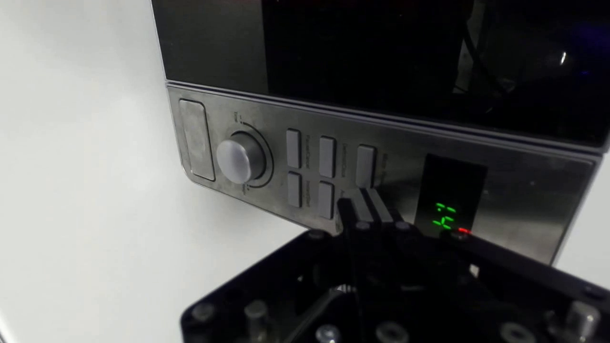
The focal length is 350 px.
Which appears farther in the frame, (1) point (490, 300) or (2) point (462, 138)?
(2) point (462, 138)

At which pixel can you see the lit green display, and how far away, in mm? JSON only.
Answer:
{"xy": [450, 209], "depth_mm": 146}

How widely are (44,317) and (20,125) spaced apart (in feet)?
0.391

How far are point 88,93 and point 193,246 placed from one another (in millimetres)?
153

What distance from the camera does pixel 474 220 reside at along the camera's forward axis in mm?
141

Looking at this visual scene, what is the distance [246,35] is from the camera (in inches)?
7.23

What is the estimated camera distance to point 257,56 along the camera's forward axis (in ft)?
0.606

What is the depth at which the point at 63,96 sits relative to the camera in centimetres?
19.6

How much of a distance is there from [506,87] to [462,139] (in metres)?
0.023

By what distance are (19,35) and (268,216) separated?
26.4 cm

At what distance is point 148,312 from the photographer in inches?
11.15

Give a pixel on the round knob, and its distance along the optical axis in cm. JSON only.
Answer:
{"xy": [241, 157], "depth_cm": 20.3}

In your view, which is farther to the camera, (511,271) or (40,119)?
(40,119)

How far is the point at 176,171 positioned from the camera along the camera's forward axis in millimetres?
271

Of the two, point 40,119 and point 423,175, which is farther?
point 40,119

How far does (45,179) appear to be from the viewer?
199 millimetres

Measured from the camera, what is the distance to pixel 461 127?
0.133 metres

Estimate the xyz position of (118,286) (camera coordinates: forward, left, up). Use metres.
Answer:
(0.254, 0.137, -0.082)

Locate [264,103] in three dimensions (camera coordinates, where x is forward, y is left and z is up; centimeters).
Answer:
(19.2, 2.3, 3.8)
